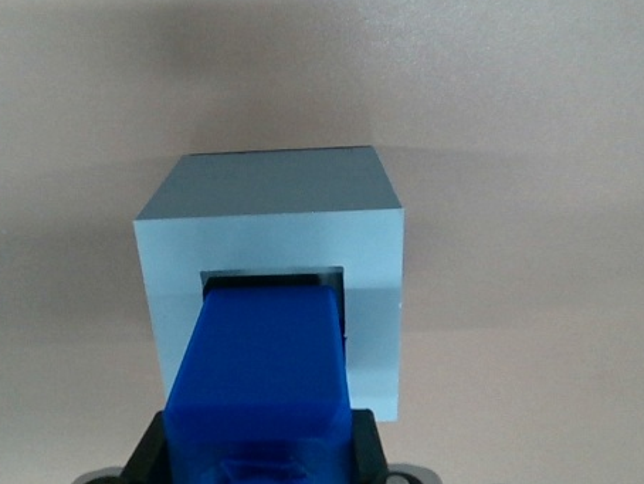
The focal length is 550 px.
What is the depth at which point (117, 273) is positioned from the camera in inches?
10.81

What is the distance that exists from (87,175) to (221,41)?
90 mm

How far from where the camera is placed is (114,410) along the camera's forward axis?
30.4 centimetres

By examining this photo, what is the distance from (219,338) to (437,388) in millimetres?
179

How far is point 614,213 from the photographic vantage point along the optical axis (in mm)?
272

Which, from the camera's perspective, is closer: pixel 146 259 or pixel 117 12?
pixel 146 259

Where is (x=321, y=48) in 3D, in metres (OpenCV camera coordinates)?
(-0.001, -0.085, 0.240)

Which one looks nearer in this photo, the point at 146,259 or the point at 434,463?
the point at 146,259

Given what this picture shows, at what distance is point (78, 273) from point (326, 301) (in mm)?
155

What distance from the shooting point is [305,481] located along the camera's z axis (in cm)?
12.8

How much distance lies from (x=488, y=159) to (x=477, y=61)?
0.149 ft

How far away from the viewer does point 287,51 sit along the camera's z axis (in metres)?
0.24

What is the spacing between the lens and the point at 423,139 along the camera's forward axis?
0.26m

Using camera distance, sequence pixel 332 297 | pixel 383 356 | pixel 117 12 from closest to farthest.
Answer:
pixel 332 297
pixel 383 356
pixel 117 12

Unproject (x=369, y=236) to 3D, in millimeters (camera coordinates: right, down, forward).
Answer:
(16, -2, 187)

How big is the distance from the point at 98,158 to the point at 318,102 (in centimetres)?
10.6

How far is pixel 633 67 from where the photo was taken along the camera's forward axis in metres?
0.25

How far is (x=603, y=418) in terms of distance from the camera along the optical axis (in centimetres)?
31.6

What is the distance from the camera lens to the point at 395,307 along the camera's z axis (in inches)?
7.85

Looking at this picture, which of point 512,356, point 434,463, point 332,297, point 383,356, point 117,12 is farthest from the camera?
point 434,463

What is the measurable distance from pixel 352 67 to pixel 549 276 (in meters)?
0.14

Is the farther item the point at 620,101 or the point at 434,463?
the point at 434,463

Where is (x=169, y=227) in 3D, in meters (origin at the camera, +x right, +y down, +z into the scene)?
(-0.052, -0.005, 0.184)
